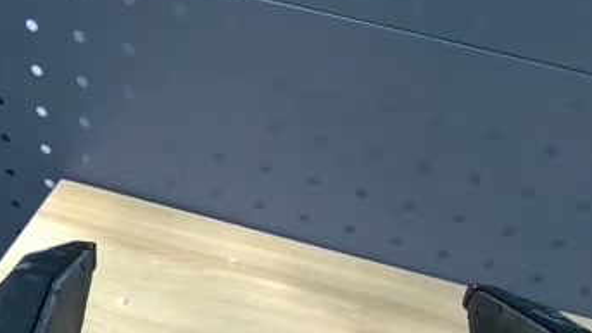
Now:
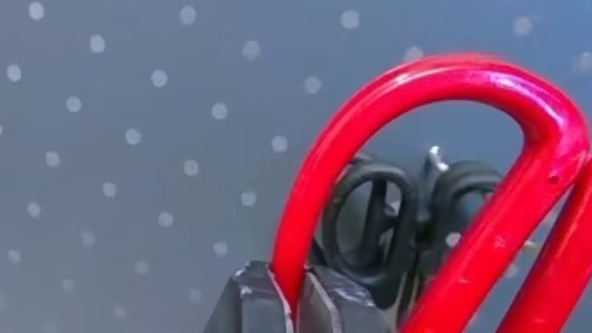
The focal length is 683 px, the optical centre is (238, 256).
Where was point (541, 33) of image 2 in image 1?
out of view
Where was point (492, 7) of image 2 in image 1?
out of view
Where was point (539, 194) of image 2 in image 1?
moved
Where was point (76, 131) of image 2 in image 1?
out of view
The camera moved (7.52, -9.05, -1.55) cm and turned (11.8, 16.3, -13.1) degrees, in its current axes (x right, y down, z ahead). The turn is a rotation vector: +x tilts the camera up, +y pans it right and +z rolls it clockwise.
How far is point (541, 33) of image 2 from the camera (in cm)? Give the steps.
Same point in image 1: out of view, so can't triangulate
Depth: about 20.9 cm
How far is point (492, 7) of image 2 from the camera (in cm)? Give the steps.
Same point in image 1: out of view, so can't triangulate
Depth: about 20.8 cm
